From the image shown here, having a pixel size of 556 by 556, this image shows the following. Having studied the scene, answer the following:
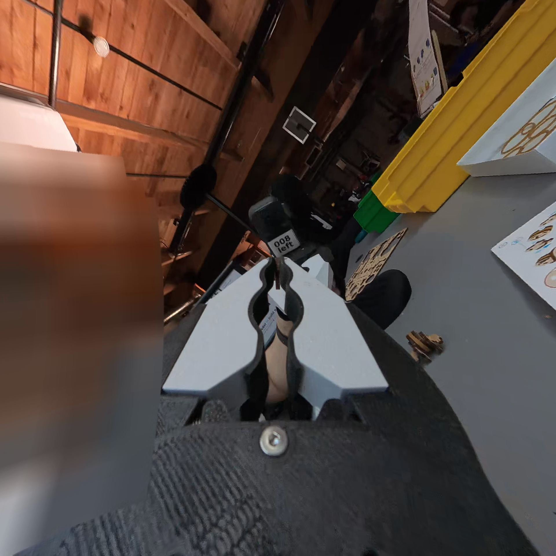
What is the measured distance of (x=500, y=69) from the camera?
1.071 feet

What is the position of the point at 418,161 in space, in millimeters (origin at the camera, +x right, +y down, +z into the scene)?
(227, -188, 377)

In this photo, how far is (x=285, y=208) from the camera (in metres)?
1.217

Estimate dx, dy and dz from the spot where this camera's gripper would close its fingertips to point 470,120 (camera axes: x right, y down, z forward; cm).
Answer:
(29.0, -22.4, 19.7)

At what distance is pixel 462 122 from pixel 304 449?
490 mm

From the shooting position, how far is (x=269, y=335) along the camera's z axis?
0.826 metres

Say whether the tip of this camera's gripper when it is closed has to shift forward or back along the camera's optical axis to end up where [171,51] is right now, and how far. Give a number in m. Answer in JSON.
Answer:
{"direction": "forward", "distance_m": 2.485}

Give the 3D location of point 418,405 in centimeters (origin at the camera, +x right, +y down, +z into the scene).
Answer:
(3.6, 3.3, 6.0)

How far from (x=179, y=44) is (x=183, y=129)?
1.004 meters

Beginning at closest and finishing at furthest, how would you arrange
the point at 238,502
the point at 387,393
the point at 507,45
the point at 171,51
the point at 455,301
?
1. the point at 238,502
2. the point at 387,393
3. the point at 455,301
4. the point at 507,45
5. the point at 171,51

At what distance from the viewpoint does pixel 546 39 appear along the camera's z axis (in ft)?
1.015

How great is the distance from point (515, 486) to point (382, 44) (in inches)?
289.25

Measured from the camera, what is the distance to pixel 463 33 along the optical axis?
10.742 feet

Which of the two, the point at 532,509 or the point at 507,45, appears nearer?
the point at 532,509

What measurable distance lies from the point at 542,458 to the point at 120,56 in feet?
11.571

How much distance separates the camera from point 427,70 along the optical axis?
2.956 feet

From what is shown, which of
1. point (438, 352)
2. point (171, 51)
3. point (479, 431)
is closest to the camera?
point (479, 431)

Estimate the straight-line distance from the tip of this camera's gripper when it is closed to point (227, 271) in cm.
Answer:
75.5

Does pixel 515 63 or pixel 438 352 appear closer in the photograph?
pixel 438 352

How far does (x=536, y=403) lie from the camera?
0.375ft

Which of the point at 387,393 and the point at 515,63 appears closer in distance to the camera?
the point at 387,393

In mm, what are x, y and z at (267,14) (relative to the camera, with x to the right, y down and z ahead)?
(-131, -3355, 2974)

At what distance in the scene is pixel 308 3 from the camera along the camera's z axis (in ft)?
12.401

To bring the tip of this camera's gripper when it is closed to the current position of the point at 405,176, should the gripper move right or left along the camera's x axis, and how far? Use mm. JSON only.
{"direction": "right", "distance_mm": 212}

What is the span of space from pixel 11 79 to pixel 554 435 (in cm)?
315.0

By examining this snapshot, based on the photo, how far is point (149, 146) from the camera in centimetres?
320.7

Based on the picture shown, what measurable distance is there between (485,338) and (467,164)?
281 mm
